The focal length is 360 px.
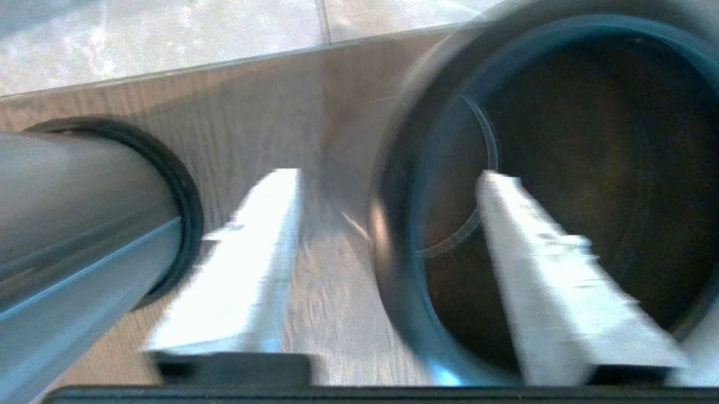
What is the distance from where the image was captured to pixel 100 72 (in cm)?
42.8

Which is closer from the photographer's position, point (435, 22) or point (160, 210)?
point (160, 210)

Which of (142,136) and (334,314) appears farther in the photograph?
(334,314)

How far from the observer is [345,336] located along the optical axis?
514mm

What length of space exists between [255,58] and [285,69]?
0.04 metres

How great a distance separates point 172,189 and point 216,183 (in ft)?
0.17

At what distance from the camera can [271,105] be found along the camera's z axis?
1.522 feet

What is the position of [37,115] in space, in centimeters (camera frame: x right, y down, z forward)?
(-37.6, -10.3, 42.1)

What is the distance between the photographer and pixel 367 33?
473 mm

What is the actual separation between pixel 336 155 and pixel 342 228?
99 mm

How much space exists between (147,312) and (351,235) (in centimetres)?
28.1

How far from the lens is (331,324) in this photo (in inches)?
20.03

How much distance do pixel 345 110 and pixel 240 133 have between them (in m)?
0.14

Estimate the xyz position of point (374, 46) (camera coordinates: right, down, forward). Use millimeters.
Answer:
(19, -207, 476)

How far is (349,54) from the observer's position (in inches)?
18.59

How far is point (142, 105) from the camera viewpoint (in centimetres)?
44.1

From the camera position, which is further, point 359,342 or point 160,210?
point 359,342

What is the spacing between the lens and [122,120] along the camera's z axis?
439 mm

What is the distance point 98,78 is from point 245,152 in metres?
0.19

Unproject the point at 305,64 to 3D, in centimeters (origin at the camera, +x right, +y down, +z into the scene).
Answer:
(-7.1, -17.8, 46.5)

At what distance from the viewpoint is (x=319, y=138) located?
0.48 m
